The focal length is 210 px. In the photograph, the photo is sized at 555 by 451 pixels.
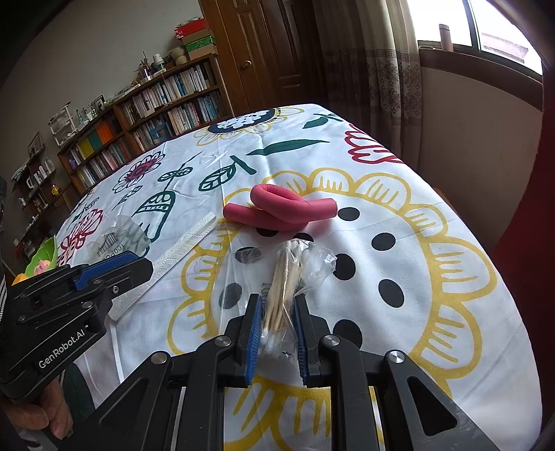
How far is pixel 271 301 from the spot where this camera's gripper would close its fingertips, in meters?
0.012

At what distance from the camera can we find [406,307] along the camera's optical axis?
107 mm

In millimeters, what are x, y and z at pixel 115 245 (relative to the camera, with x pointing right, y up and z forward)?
(-188, -1, 193)

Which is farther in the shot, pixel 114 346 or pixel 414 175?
pixel 414 175

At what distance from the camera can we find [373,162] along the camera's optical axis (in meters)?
0.211

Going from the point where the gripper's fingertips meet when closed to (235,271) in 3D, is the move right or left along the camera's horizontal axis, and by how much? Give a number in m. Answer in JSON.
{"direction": "left", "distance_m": 0.033}

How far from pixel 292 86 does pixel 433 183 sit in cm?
127.5

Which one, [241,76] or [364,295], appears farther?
[241,76]

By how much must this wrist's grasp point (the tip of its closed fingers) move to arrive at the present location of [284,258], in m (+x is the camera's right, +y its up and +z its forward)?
(0.002, 0.028, 0.001)

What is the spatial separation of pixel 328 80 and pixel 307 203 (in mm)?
1620

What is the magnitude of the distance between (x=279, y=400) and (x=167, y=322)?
0.096 m

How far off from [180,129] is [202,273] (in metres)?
1.590

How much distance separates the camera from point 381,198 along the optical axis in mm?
172

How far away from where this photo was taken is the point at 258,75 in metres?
1.267

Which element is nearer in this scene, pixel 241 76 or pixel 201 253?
pixel 201 253

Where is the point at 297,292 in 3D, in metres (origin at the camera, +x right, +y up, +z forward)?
(0.011, -0.028, 0.124)

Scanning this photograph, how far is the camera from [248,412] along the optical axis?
8.9 centimetres

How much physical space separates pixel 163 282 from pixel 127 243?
4.01 inches

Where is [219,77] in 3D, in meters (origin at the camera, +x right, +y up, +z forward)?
(-0.398, 1.114, 1.058)

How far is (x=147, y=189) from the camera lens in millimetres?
289

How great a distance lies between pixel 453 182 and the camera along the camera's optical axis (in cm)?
78.2

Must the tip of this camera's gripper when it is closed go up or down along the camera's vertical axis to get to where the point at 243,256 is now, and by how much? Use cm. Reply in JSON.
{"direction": "up", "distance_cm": 2.7}

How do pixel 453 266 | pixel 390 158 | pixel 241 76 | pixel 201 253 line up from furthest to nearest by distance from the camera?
pixel 241 76
pixel 390 158
pixel 201 253
pixel 453 266

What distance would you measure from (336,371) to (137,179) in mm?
448

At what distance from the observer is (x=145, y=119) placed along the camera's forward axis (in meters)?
1.138

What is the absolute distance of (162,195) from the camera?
0.854ft

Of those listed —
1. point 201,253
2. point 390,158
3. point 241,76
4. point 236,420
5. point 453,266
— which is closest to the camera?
point 236,420
